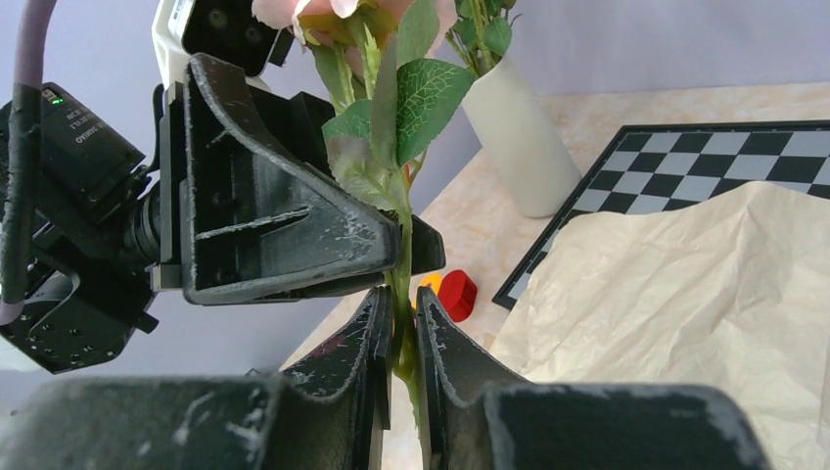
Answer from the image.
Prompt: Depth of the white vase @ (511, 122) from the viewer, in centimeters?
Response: approximately 50.2cm

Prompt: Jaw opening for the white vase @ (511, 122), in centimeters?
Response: approximately 8.7cm

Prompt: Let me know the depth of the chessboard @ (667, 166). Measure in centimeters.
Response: approximately 49.2cm

